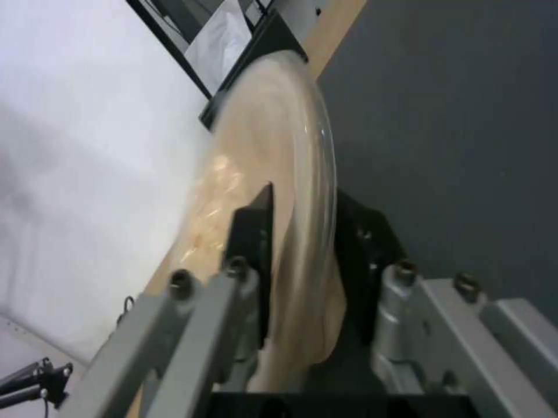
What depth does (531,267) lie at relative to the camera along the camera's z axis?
0.11 m

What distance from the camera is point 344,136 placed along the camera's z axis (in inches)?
10.54

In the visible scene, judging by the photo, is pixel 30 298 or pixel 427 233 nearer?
pixel 427 233

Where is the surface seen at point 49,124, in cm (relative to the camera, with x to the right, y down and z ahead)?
(-44.8, -12.7, 54.4)

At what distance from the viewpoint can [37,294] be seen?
1.912ft

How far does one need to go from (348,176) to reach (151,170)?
1.657 feet

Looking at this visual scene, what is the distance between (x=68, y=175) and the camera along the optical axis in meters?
0.57

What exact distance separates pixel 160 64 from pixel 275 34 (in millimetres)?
262

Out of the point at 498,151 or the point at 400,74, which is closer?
the point at 498,151

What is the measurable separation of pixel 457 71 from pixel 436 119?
0.109ft

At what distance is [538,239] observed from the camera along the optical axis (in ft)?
0.37

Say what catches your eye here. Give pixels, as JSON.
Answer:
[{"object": "bowl", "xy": [279, 175]}]

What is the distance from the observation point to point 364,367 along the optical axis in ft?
0.47

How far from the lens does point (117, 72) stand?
56.4cm

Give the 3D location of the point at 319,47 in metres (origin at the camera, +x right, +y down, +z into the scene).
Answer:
(0.070, -0.213, 0.488)

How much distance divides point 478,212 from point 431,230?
0.072 feet

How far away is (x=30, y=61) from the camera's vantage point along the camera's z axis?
1.708 feet

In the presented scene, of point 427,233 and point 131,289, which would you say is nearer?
point 427,233
